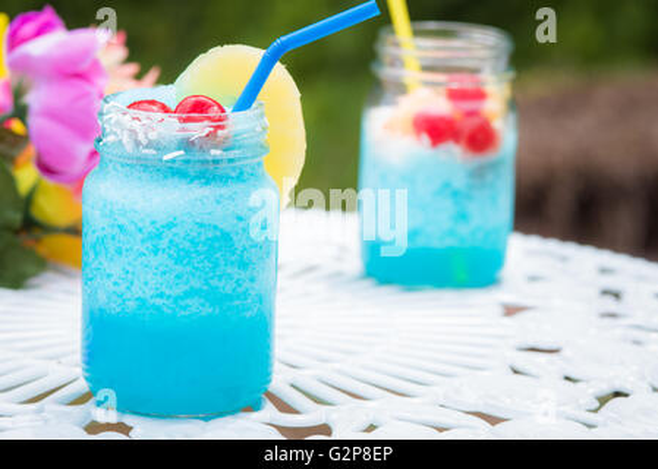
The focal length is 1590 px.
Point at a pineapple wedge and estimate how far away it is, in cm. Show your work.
Location: (274, 97)
Edges: (207, 52), (302, 166)
Size in pixels = sqrt((302 - 207)**2 + (166 - 52)**2) = 148 px
Real size ~ 6.3 cm
Distance = focal length * real size / size in pixels = 1590 * 6.3 / 148 = 67.7 cm
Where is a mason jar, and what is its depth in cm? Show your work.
Location: (179, 260)
Edges: (167, 87), (179, 415)
Size in pixels = sqrt((179 - 167)**2 + (415 - 87)**2) = 328 px
Real size ~ 13.0 cm
Distance = focal length * real size / size in pixels = 1590 * 13.0 / 328 = 63.0 cm
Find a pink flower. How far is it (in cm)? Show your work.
Location: (59, 91)
Edges: (44, 9), (74, 182)
Size in pixels = sqrt((74 - 44)**2 + (182 - 9)**2) = 176 px
Real size ~ 8.5 cm
Distance = focal length * real size / size in pixels = 1590 * 8.5 / 176 = 76.8 cm
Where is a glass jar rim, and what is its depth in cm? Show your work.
Location: (179, 132)
Edges: (100, 123), (265, 139)
Size in pixels = sqrt((265 - 100)**2 + (139 - 123)**2) = 166 px
Real size ~ 6.5 cm
Distance = focal length * real size / size in pixels = 1590 * 6.5 / 166 = 62.3 cm
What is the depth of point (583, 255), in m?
0.92
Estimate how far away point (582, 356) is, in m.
0.73
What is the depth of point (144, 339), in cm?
62.9
